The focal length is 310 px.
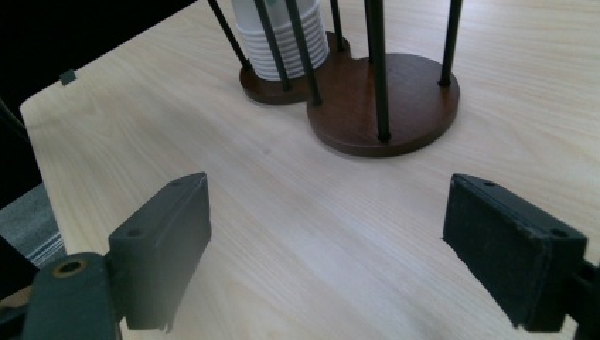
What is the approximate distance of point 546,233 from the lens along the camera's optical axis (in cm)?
6.4

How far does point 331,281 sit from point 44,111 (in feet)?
1.433

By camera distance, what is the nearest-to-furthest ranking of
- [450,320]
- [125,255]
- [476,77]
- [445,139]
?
[125,255], [450,320], [445,139], [476,77]

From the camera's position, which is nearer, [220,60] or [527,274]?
[527,274]

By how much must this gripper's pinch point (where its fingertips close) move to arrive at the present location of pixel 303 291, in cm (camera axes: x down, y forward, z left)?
(5.5, 4.3, 0.7)

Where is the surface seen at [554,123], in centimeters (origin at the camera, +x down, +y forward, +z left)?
(-2.7, 18.2, -15.2)

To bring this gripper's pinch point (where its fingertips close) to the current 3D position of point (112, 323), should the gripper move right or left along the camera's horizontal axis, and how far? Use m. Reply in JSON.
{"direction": "left", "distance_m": 0.037}

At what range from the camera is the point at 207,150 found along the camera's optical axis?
0.822ft

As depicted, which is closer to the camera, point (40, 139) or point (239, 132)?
point (239, 132)

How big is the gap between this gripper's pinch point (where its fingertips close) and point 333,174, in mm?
88

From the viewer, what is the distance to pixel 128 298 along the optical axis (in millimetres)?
65

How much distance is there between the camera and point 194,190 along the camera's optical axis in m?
0.085

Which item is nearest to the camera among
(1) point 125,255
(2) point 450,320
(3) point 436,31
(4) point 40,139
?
(1) point 125,255

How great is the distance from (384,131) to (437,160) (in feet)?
0.122

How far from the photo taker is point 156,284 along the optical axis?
65 mm

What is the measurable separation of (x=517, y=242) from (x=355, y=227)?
0.105m

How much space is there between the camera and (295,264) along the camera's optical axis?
0.547 feet

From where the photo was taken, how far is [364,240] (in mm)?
165

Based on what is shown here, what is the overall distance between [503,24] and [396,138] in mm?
167

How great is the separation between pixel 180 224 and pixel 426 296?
117mm

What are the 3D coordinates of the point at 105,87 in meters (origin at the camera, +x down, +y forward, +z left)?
(-0.106, 0.391, 0.249)

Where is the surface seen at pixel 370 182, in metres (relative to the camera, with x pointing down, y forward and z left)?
(0.008, 0.189, -0.043)

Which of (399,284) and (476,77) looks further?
(476,77)

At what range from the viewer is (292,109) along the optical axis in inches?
10.10

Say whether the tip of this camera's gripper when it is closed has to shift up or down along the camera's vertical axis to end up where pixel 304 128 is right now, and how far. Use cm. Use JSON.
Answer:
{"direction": "up", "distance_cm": 3.8}

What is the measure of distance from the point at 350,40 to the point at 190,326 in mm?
280

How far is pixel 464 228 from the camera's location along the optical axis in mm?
87
